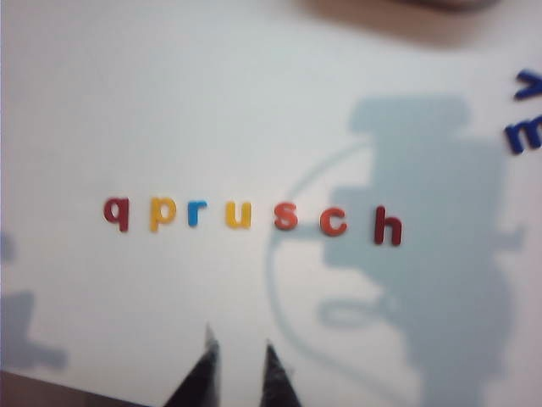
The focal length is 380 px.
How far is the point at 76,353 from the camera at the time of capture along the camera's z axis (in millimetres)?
377

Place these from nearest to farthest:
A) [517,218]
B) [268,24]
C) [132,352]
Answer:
[517,218]
[268,24]
[132,352]

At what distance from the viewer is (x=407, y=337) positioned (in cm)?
31.7

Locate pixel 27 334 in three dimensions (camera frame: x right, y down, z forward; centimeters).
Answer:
(-25.0, 13.3, 38.8)

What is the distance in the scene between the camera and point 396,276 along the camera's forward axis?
0.318 m

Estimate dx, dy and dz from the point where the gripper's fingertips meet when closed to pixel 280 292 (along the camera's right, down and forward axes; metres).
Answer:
(0.013, 0.042, 0.241)

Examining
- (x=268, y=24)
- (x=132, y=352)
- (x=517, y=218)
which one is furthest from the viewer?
(x=132, y=352)

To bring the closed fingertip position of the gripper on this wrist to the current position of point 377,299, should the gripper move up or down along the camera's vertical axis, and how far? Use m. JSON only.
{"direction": "down", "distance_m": 0.044}

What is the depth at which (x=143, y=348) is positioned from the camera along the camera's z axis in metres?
0.363

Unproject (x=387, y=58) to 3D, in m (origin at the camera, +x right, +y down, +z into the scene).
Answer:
(0.093, -0.119, 0.323)

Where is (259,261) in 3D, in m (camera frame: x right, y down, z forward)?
(-0.014, 0.053, 0.341)

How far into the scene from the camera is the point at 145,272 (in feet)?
1.187

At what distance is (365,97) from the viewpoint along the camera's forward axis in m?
0.325

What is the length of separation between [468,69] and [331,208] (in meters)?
0.155

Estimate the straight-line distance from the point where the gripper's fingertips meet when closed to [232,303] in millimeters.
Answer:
257

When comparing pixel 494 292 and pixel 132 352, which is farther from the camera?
pixel 132 352

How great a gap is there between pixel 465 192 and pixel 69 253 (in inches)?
14.33

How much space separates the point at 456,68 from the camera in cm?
31.2

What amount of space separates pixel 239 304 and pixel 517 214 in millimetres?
239

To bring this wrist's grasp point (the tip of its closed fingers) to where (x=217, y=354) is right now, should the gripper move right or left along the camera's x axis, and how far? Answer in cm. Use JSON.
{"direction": "left", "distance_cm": 4.4}

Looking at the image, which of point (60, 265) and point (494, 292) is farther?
point (60, 265)

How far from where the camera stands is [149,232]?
361 millimetres

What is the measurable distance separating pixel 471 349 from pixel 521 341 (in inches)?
1.48

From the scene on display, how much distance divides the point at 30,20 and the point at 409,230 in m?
0.422

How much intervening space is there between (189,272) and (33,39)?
28.5 centimetres

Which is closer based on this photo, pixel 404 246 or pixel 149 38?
pixel 404 246

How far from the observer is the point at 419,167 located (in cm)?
31.6
